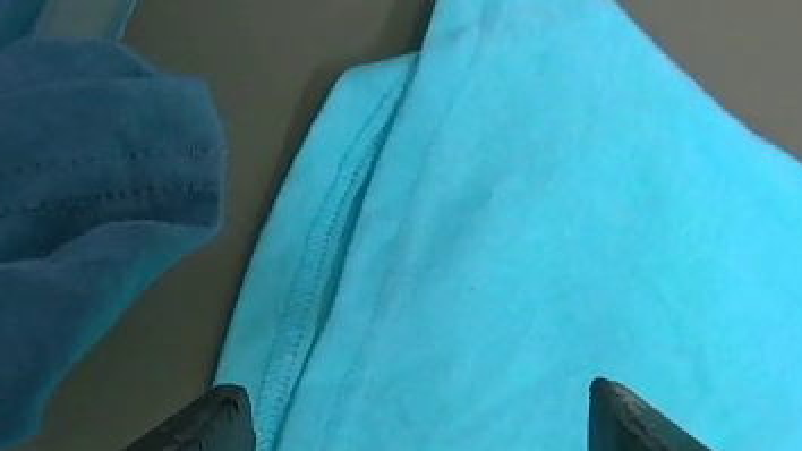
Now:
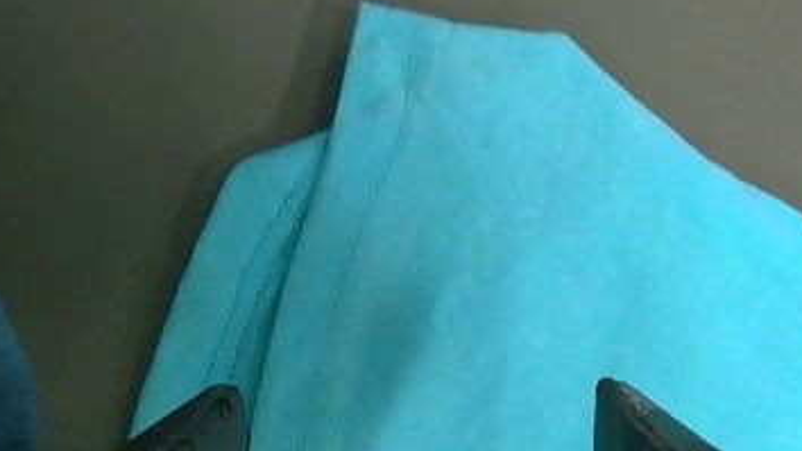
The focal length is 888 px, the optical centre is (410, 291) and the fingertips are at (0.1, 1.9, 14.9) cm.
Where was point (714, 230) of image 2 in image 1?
[725, 167]
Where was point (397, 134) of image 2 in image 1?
[471, 58]
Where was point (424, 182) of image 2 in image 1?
[490, 97]
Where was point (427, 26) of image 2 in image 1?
out of view
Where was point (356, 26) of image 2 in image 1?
out of view
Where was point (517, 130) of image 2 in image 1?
[566, 65]
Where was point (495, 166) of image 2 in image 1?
[546, 91]
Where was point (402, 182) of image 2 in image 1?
[472, 95]
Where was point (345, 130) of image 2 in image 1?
[431, 51]
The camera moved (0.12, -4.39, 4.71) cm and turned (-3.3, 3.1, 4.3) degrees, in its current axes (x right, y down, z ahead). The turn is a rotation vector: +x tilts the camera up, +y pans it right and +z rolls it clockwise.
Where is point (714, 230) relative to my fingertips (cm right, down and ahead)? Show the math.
Same point in image 1: (725, 167)
Lens distortion: small
With the camera's turn undone = (725, 167) rotated by (3.3, -3.1, -4.3) degrees = (663, 96)
Parallax in y = 96 - 230 = -134 px
Pixels from centre = 96 - 291 = -195 px
Depth = (focal length * move down - pixels from centre * move ahead) / parallax = (888 * (-4.39) - (-195) * 4.71) / (-134) = (-3898.32 - (-918.45)) / (-134) = -2979.87 / (-134) = 22.2 cm
Right of the camera = (x - centre x) * depth / focal length = (714 - 410) * 22.2 / 888 = 7.6 cm
Down from the camera = (y - centre y) * depth / focal length = (230 - 291) * 22.2 / 888 = -1.5 cm
Offset = (right, down, depth) - fingertips = (7.6, -1.5, 22.2) - (0.1, 1.9, 14.9) = (7.5, -3.4, 7.3) cm
Between the fingers? no
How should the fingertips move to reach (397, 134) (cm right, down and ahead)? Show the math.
Same point in image 1: (471, 58)
Lens distortion: small
With the camera's turn undone = (471, 58) rotated by (3.3, -3.1, -4.3) degrees = (404, 1)
Parallax in y = 1 - 134 = -133 px
Pixels from centre = 1 - 291 = -290 px
Depth = (focal length * move down - pixels from centre * move ahead) / parallax = (888 * (-4.39) - (-290) * 4.71) / (-133) = (-3898.32 - (-1365.9)) / (-133) = -2532.42 / (-133) = 19.0 cm
Right of the camera = (x - centre x) * depth / focal length = (397 - 410) * 19.0 / 888 = -0.3 cm
Down from the camera = (y - centre y) * depth / focal length = (134 - 291) * 19.0 / 888 = -3.4 cm
Offset = (right, down, depth) - fingertips = (-0.3, -3.4, 19.0) - (0.1, 1.9, 14.9) = (-0.4, -5.3, 4.1) cm
Between the fingers? no
